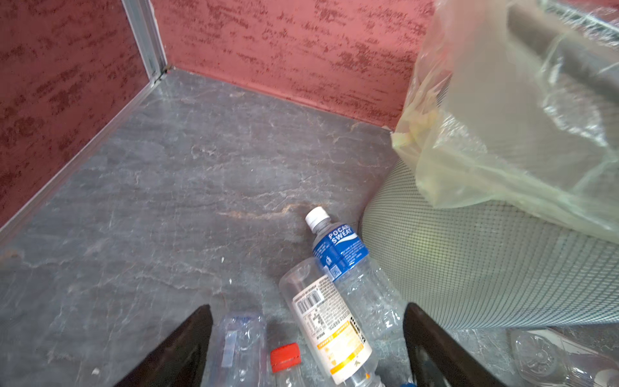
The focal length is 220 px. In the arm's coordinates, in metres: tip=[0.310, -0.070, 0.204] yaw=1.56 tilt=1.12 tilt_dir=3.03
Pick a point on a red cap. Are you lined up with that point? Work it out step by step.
Red cap: pixel (285, 356)
Spot straight below the gripper: (268, 348)
Error right in the picture ≈ 0.014 m
Error up in the picture ≈ -0.009 m
Picture right, in the arm's axes = (cos(yaw), sin(yaw)) = (cos(1.56), sin(1.56)) = (0.011, 1.000)
Picture up, in the arm's axes = (-sin(yaw), cos(yaw)) = (-1.000, 0.011)
Move = error right × picture right + error up × picture up = 0.014 × (0.011, 1.000) + (-0.009) × (-1.000, 0.011) = (0.009, 0.014) m
New position = tip + move = (0.310, -0.070) + (0.009, 0.014) = (0.319, -0.056) m
Length of the move = √(0.009² + 0.014²) = 0.017 m
Lined up (within 0.02 m)? 0.017 < 0.02, so yes
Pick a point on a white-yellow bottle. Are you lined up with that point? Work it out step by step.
White-yellow bottle: pixel (334, 328)
Spot straight below the gripper: (268, 348)
Error right in the picture ≈ 0.061 m
Error up in the picture ≈ 0.013 m
Picture right, in the arm's axes = (cos(yaw), sin(yaw)) = (cos(1.56), sin(1.56)) = (0.011, 1.000)
Picture up, in the arm's axes = (-sin(yaw), cos(yaw)) = (-1.000, 0.011)
Move = error right × picture right + error up × picture up = 0.061 × (0.011, 1.000) + 0.013 × (-1.000, 0.011) = (-0.012, 0.061) m
New position = tip + move = (0.310, -0.070) + (-0.012, 0.061) = (0.298, -0.009) m
Length of the move = √((-0.012)² + 0.061²) = 0.062 m
Lined up (within 0.02 m)? 0.062 ≥ 0.02, so no
